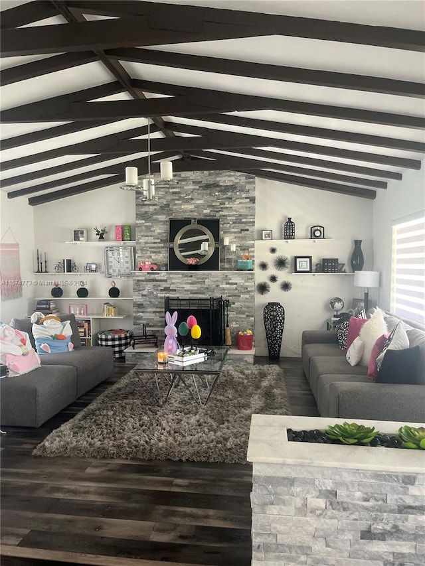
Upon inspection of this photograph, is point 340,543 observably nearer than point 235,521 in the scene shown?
Yes

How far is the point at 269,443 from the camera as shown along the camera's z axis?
209 centimetres

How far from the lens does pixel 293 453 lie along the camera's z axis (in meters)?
1.99

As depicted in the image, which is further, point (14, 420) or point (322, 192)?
point (322, 192)

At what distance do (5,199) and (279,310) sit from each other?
15.6 ft

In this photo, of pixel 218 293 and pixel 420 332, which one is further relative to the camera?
pixel 218 293

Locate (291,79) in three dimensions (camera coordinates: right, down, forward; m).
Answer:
(0.58, -1.51, 3.15)

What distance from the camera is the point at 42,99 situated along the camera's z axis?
410cm

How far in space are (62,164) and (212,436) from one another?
14.7 feet

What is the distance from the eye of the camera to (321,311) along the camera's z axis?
7.02m

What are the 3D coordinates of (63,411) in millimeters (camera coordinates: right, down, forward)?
(-1585, 1363, 4516)

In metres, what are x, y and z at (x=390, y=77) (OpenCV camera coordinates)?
(1.27, -1.46, 3.03)

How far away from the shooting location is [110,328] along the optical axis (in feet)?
25.0

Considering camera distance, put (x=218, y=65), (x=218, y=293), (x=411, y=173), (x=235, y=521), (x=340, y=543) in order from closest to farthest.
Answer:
(x=340, y=543) → (x=235, y=521) → (x=218, y=65) → (x=411, y=173) → (x=218, y=293)

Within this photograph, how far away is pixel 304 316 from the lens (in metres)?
7.06

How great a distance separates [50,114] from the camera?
159 inches

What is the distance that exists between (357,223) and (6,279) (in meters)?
5.67

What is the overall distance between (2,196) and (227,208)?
3.59 m

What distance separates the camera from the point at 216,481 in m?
3.05

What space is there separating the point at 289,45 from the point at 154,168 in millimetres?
4324

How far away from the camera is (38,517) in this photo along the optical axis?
104 inches

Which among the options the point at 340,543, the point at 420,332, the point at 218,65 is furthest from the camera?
the point at 420,332

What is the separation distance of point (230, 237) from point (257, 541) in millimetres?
5281
